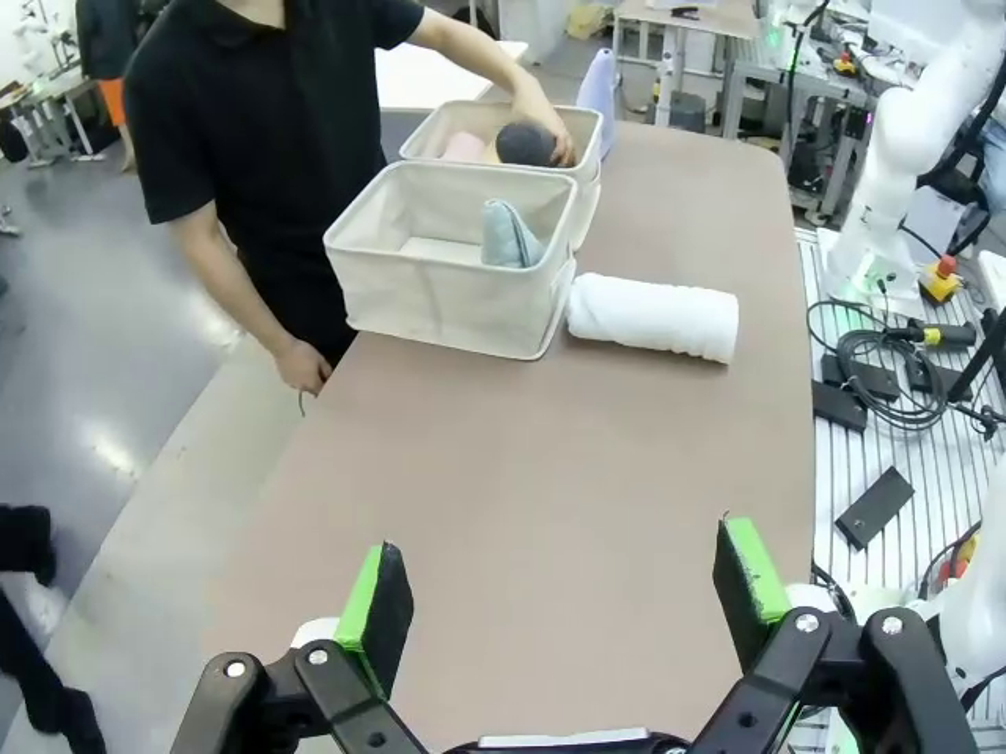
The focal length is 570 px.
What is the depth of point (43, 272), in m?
2.485
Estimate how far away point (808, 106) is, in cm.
228.3
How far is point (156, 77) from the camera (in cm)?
55.2
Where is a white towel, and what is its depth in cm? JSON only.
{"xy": [640, 314], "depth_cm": 65.8}
